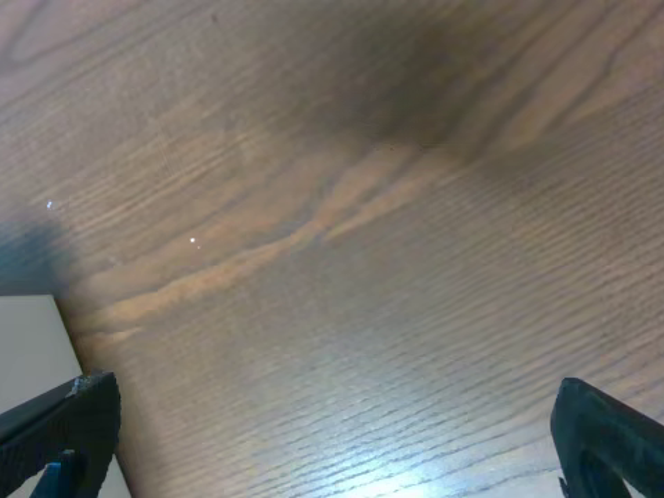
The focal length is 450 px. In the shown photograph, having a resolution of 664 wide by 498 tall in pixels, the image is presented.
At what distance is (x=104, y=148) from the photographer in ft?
1.058

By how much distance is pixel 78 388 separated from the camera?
0.082 m

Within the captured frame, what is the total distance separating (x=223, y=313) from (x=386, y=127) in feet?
0.513

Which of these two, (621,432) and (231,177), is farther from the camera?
(231,177)

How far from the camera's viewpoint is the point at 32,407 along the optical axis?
7.3cm

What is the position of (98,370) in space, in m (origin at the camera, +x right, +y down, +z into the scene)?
(-0.162, 0.084, 0.311)

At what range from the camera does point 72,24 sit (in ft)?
1.107

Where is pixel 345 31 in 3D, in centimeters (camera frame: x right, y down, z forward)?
(0.8, -13.9, 28.5)

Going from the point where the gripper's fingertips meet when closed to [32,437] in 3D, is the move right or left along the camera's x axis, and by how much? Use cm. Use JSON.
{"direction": "left", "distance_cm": 4.6}

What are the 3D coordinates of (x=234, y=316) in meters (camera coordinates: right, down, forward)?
(-0.063, 0.043, 0.289)

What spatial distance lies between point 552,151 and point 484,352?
119 mm

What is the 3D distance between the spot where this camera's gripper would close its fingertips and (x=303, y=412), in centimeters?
19.2

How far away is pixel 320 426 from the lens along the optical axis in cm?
27.2

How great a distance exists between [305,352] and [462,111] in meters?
0.173

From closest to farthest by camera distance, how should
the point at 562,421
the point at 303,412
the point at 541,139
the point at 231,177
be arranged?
the point at 562,421, the point at 541,139, the point at 303,412, the point at 231,177

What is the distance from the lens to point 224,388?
288 mm

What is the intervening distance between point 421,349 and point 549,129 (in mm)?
144

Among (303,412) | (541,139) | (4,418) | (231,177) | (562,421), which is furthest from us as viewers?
(231,177)

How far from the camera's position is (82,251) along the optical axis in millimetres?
321

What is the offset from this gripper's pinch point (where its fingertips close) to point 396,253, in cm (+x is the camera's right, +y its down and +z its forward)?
(3.9, -3.2, 17.3)

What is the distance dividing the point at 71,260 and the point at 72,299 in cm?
2.8

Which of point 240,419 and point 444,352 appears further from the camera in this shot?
point 240,419

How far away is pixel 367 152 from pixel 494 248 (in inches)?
3.71

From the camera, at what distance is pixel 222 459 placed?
0.285m

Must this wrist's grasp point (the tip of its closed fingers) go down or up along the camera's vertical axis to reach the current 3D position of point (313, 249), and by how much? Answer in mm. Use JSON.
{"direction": "up", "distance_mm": 34}

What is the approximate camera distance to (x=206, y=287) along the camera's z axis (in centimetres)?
29.6
